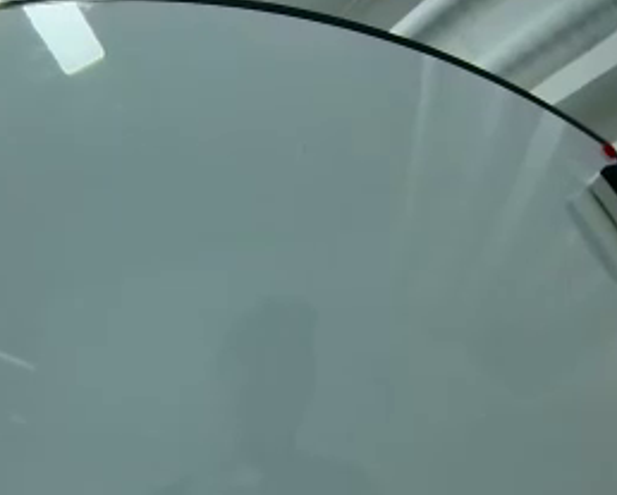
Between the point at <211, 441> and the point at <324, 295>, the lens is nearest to the point at <211, 441>.
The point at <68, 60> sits 22.4 cm from the camera.
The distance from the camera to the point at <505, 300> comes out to 21.1 cm.
